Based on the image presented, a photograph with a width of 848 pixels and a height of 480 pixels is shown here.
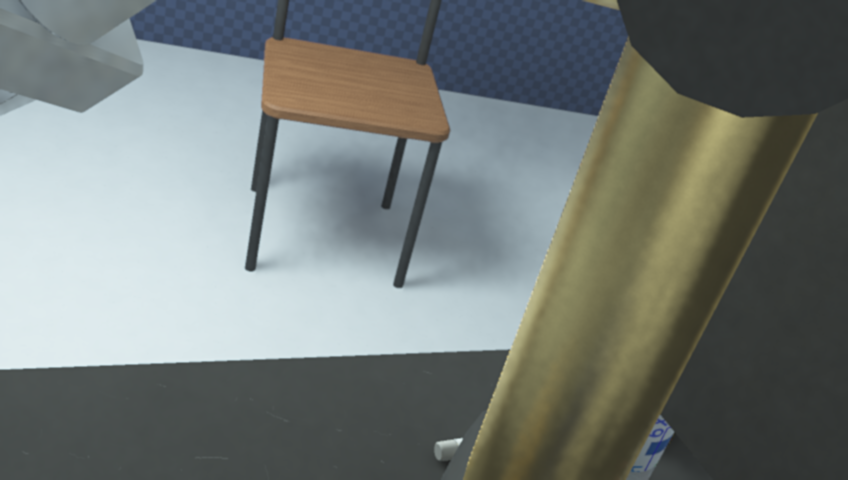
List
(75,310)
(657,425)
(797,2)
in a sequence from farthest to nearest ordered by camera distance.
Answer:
(75,310) → (657,425) → (797,2)

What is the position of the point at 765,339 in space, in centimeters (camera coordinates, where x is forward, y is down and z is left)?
(46.1, 5.2, -17.8)

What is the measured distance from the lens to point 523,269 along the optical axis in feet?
8.21

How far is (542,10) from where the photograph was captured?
3293mm

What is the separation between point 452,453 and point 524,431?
0.29 meters

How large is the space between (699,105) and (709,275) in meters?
0.07

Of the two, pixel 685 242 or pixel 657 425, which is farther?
pixel 657 425

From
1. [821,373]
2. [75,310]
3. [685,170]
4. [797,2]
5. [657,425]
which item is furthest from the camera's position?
[75,310]

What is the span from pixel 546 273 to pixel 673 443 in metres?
0.45

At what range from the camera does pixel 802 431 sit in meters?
0.44

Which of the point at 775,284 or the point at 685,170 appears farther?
the point at 775,284

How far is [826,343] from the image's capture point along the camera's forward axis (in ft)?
1.40

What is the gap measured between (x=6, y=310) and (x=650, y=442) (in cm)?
164.6

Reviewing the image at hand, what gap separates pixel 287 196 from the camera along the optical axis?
8.312 ft

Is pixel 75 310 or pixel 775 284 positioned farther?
pixel 75 310

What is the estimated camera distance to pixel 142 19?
3133 millimetres

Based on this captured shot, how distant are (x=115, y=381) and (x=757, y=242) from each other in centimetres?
46.1

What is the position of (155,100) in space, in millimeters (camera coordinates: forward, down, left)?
(2826, -445, 857)

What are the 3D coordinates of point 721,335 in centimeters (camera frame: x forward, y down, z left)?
(48.8, 5.3, -16.4)

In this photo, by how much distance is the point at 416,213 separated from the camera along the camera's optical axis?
2165 mm

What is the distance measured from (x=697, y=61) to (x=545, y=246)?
238.4cm

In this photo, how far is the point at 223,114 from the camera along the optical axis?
2854mm

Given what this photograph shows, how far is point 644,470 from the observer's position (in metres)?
0.65
